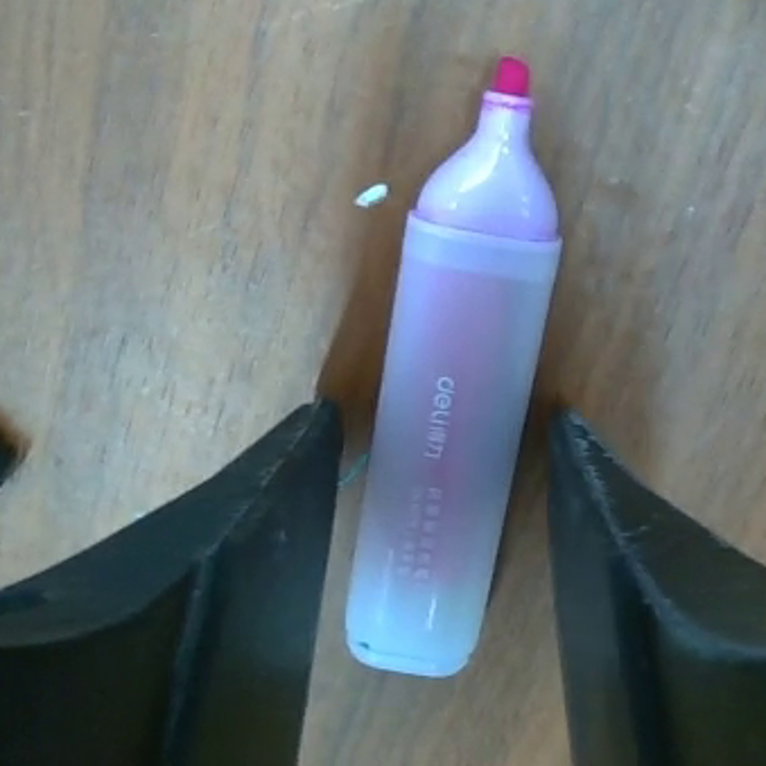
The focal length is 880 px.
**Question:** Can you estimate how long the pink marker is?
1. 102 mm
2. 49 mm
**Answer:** 1

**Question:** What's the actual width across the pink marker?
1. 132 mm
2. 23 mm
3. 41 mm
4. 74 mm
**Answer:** 2

